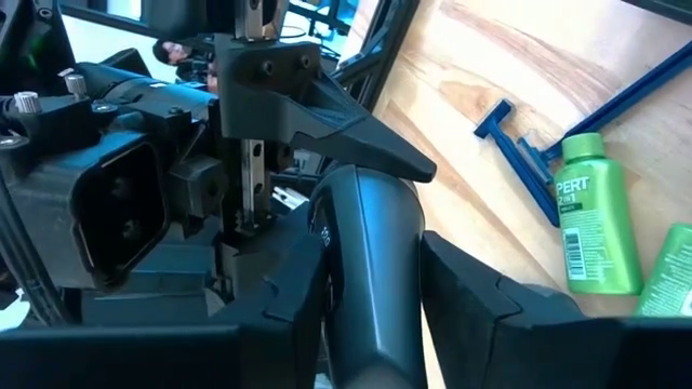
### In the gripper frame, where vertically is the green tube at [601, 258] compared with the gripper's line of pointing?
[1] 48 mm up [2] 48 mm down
2

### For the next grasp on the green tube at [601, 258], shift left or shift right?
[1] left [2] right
2

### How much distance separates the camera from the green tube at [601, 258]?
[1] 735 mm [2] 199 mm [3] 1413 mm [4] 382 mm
2

